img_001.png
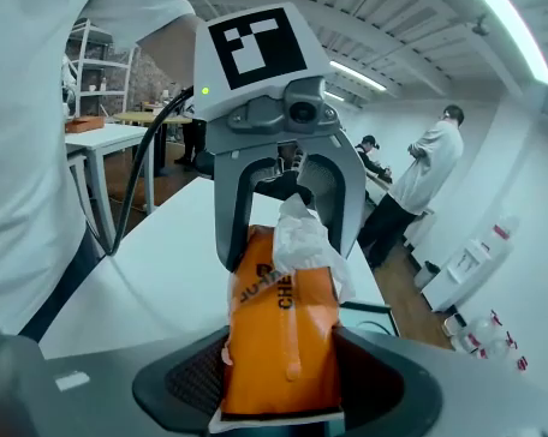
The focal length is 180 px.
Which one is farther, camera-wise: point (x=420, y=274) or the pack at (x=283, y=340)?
point (x=420, y=274)
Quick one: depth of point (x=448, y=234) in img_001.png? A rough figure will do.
159cm
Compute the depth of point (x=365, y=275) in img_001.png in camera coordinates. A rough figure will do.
45cm
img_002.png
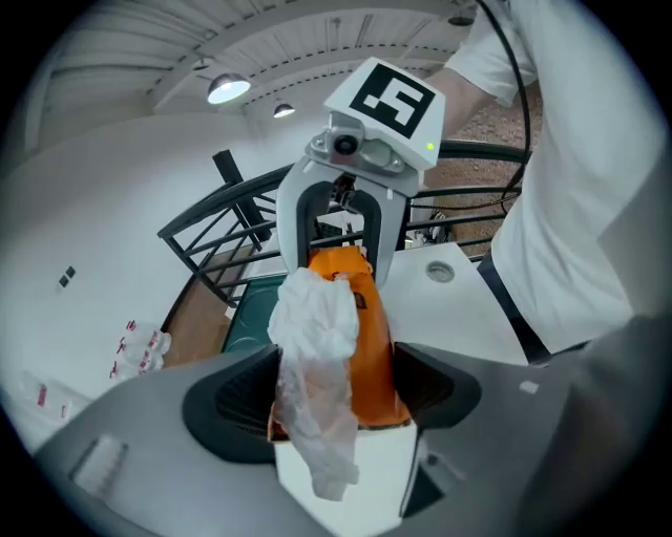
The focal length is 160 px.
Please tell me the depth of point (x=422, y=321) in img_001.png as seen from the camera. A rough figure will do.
121cm
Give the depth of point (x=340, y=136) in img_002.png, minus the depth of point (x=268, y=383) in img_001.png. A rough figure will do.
3cm
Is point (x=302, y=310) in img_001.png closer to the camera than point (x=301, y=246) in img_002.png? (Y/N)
Y
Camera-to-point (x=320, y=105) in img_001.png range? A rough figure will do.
10cm
